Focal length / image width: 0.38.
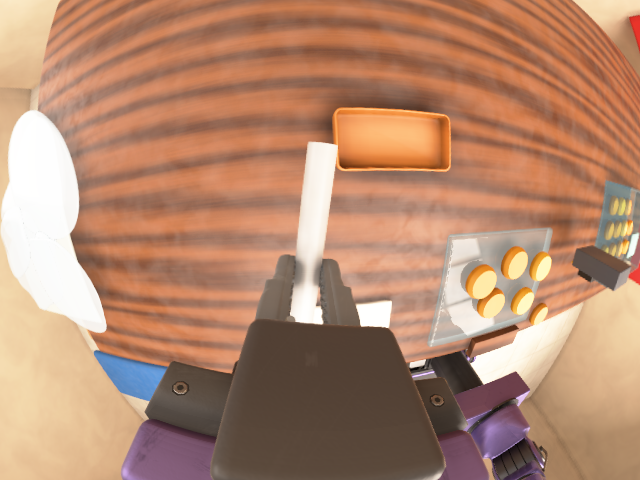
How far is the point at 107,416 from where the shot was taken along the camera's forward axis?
1.282m

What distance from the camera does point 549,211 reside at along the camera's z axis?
35.3 cm

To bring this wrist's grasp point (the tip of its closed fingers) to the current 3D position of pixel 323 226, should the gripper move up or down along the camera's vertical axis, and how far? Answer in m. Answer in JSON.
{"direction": "up", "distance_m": 0.027}

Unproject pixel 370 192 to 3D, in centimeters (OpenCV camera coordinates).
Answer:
(7.1, -6.7, 33.2)

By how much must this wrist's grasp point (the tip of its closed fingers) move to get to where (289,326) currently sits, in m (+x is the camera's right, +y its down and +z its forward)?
(0.002, -0.002, -0.121)

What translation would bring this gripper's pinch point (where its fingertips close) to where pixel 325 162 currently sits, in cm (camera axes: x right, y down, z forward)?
(1.2, -6.3, -3.4)

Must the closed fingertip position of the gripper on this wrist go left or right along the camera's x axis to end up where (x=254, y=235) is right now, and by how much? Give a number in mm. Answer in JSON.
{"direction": "left", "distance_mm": 87}

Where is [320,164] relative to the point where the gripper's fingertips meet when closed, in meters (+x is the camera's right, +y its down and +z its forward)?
(0.009, -0.062, -0.035)

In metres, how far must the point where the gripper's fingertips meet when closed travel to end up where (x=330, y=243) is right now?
0.189

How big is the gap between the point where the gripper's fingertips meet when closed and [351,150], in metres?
0.203

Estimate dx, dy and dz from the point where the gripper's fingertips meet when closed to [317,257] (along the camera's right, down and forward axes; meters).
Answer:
(0.007, -0.008, -0.014)

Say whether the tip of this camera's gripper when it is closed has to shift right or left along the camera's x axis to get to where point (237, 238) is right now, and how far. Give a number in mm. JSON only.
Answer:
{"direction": "left", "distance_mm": 113}

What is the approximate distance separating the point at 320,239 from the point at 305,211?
0.065 feet

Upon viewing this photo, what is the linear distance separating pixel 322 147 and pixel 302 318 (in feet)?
0.376

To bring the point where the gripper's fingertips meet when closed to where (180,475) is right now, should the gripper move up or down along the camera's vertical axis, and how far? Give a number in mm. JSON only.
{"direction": "down", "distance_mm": 25}

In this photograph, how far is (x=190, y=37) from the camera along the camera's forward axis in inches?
9.34

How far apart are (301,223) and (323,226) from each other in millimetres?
13

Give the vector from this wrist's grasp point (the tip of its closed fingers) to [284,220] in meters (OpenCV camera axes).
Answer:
(-0.042, -0.047, 0.173)

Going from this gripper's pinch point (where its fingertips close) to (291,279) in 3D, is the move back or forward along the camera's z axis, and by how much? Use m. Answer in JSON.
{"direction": "back", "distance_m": 0.036}

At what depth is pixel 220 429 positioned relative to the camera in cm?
2.4
